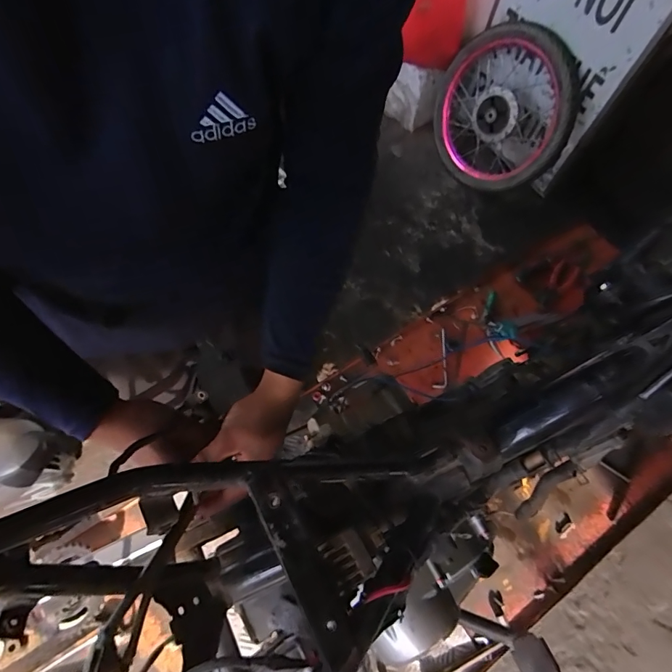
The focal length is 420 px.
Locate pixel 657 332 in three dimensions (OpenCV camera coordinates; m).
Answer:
(0.274, -0.003, 0.355)

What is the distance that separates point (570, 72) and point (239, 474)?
1551 millimetres

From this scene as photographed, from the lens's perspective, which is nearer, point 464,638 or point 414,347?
point 464,638

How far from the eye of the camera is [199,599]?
0.387 metres

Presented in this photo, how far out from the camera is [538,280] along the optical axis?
1.087m

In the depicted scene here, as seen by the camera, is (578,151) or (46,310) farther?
(578,151)

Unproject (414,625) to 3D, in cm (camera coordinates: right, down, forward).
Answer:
(8.4, 31.2, 45.0)

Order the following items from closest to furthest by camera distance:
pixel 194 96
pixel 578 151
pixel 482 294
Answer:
pixel 194 96, pixel 482 294, pixel 578 151

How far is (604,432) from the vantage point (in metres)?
0.373

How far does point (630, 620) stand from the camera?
3.686ft

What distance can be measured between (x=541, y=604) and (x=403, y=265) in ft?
3.562

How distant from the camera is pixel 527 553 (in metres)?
0.804

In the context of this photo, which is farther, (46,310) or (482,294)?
(482,294)

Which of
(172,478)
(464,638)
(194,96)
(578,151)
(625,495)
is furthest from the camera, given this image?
(578,151)

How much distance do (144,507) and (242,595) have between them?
162mm

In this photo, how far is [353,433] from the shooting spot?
519 millimetres

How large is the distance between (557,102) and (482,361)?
0.992 m

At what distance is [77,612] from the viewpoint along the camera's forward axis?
69.1cm

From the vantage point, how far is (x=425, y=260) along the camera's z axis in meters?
1.595

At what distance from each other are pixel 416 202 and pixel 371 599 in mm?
1520

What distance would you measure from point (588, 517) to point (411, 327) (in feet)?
1.769

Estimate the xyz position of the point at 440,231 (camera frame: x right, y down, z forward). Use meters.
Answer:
(0.410, -0.407, 1.630)

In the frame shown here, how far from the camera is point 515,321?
999 mm
